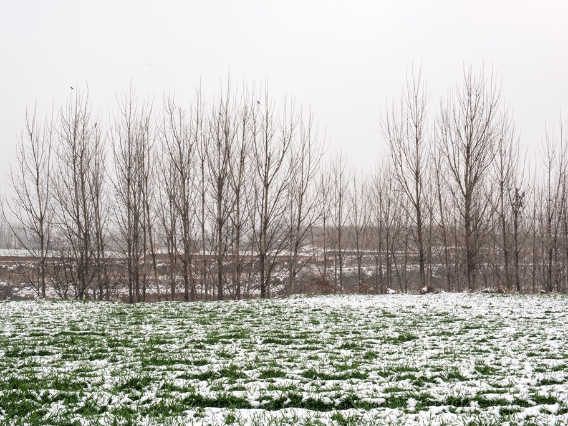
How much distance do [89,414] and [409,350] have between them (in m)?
4.55

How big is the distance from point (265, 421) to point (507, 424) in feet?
6.02

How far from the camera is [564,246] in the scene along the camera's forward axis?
2140cm

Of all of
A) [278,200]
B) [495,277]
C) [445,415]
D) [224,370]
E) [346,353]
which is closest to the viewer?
[445,415]

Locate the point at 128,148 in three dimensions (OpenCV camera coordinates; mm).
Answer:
(-7966, -3319, 18371)

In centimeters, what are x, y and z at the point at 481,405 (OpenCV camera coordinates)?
(178, 173, 323)

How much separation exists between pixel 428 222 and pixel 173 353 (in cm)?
2198

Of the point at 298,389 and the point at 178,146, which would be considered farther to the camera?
the point at 178,146

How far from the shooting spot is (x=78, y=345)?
19.5 feet

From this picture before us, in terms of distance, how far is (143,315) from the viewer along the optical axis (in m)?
9.79

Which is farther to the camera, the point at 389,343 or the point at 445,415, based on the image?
the point at 389,343

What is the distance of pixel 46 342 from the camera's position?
6183 millimetres

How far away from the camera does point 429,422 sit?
2777mm

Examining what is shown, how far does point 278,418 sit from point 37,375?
2968 millimetres

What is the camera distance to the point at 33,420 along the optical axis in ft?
9.00

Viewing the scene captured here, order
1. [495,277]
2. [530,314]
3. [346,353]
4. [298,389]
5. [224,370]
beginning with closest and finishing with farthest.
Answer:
[298,389] → [224,370] → [346,353] → [530,314] → [495,277]

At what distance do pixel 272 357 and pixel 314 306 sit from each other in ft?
21.7

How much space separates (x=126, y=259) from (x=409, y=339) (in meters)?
16.0

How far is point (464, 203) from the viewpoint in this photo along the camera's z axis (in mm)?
19461

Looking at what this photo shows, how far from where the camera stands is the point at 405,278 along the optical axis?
26770 mm

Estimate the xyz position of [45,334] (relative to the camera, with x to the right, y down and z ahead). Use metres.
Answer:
(-4.69, 2.38, 7.03)

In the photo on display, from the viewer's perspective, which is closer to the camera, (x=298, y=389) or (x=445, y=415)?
(x=445, y=415)

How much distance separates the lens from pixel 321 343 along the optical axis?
248 inches
